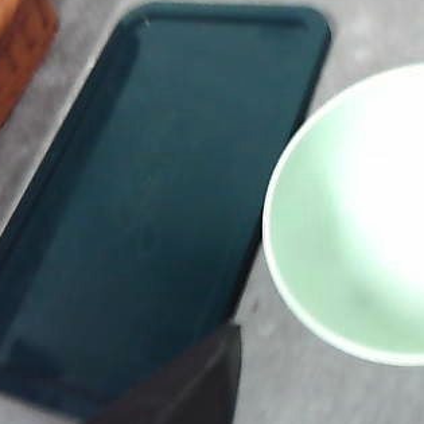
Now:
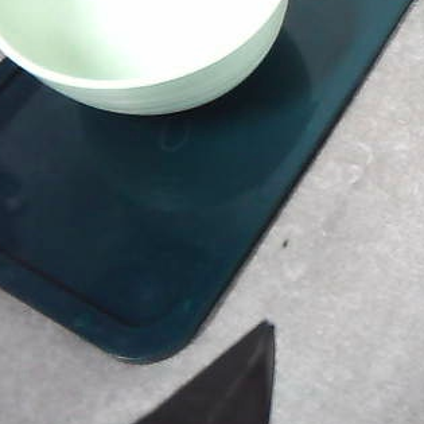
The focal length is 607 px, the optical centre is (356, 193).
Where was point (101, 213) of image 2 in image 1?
[104, 325]
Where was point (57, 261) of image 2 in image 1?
[77, 375]
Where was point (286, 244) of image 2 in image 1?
[255, 309]
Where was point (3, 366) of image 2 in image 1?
out of view
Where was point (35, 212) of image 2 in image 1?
[55, 339]
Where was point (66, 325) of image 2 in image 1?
out of view
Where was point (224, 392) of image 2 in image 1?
on the gripper
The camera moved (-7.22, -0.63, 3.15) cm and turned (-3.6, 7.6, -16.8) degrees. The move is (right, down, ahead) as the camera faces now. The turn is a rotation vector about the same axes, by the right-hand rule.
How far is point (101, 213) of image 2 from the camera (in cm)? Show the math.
Same point in image 1: (104, 325)
Lens distortion: small
Without the rotation = (104, 325) rotated by (3.6, -7.6, 16.8) degrees = (-17, 199)
Shift in x = -17 - 101 = -118 px
Pixels from centre = -17 - 356 = -373 px
Depth = (focal length × move right - pixels from centre × move ahead) / shift = (607 × (-7.22) - (-373) × 3.15) / (-118) = (-4382.54 - (-1174.95)) / (-118) = -3207.59 / (-118) = 27.2 cm
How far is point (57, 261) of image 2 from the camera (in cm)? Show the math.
Same point in image 1: (77, 375)
Lens distortion: small
Without the rotation = (77, 375) rotated by (3.6, -7.6, 16.8) degrees = (-61, 242)
Shift in x = -61 - 57 = -118 px
Pixels from centre = -61 - 356 = -417 px
Depth = (focal length × move right - pixels from centre × move ahead) / shift = (607 × (-7.22) - (-417) × 3.15) / (-118) = (-4382.54 - (-1313.55)) / (-118) = -3068.99 / (-118) = 26.0 cm
